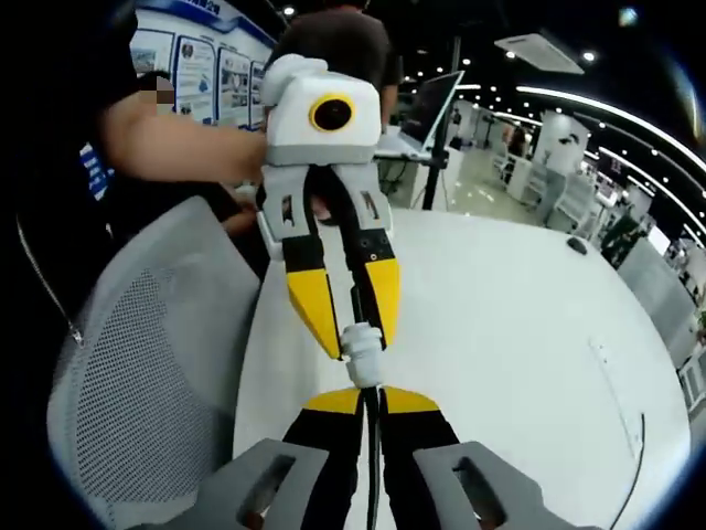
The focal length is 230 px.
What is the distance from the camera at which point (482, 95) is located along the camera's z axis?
12.157 feet

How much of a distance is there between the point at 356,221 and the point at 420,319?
0.208m

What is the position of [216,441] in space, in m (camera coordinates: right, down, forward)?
(-0.151, 0.173, 0.160)

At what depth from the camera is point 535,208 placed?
9.049 feet

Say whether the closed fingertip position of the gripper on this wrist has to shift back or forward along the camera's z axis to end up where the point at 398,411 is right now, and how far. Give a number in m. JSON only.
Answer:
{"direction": "back", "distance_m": 0.048}

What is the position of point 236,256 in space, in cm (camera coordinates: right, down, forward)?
(-17.8, -2.5, 29.8)

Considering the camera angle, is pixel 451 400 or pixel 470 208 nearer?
pixel 451 400

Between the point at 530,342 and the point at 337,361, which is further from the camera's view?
the point at 530,342

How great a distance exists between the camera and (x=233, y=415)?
0.648ft

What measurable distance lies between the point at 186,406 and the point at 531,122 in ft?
20.987

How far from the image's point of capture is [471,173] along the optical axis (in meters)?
4.048

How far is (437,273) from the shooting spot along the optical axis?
1.279ft

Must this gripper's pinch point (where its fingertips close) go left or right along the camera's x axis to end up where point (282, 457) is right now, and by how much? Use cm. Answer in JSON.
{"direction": "left", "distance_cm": 2.6}

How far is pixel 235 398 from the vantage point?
21.4 cm

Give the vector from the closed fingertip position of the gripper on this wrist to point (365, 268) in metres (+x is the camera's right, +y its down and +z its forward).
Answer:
(-0.002, -0.065, 0.005)

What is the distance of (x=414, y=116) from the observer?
22.77 inches

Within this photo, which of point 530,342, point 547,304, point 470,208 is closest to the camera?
point 530,342

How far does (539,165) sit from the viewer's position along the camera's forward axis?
2.496 meters

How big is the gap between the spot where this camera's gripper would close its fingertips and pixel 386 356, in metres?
0.143

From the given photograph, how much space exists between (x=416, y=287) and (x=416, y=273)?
35 millimetres

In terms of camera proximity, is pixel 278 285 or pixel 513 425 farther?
pixel 278 285

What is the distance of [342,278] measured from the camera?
0.360 meters

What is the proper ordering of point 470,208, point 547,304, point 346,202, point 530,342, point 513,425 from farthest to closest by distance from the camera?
point 470,208 → point 547,304 → point 530,342 → point 513,425 → point 346,202

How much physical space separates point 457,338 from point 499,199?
150.76 inches

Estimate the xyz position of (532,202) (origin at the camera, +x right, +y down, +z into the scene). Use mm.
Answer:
(2687, -1129, 2856)

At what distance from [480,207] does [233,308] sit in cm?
324.3

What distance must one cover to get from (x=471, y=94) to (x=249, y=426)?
6.171 m
